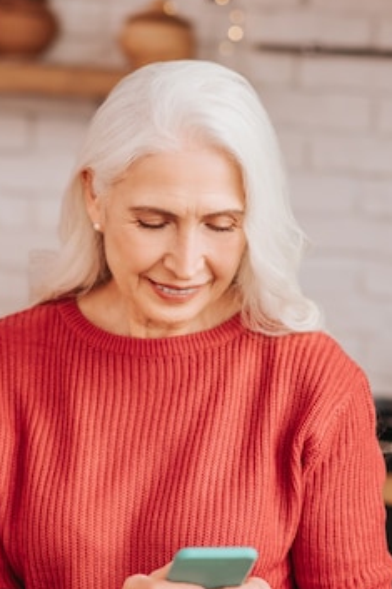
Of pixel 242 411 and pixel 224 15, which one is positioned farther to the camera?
pixel 224 15

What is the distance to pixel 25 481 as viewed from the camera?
6.49ft

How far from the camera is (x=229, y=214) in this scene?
6.37ft

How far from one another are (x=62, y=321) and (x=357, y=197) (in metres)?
1.52

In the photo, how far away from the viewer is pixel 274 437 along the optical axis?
6.49 feet

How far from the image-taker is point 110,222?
2006 millimetres

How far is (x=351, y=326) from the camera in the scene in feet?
11.6

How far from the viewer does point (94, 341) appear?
2.08m

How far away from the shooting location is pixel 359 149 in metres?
3.49

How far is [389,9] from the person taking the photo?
3444 mm

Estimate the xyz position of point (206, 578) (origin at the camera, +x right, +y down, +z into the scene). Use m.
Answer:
(0.01, 0.29, 1.57)

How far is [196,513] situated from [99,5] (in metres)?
1.94

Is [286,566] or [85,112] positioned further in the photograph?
[85,112]

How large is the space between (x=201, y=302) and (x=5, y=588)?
1.45 feet

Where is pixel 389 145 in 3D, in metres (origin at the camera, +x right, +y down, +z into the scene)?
(0.43, -0.33, 3.48)

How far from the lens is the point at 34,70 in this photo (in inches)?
138

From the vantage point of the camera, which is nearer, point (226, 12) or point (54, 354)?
point (54, 354)

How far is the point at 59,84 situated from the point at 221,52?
0.38 metres

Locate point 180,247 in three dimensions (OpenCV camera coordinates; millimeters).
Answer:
(-19, -58, 1926)

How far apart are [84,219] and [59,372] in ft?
0.70

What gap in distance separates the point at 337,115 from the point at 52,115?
687 mm
